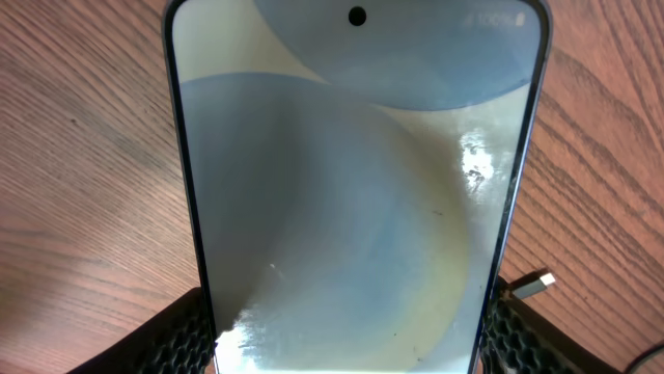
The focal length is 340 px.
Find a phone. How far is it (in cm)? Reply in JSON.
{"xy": [356, 103], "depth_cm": 7.0}
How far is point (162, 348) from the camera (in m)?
0.067
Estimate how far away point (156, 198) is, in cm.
18.7
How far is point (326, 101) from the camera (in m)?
0.070
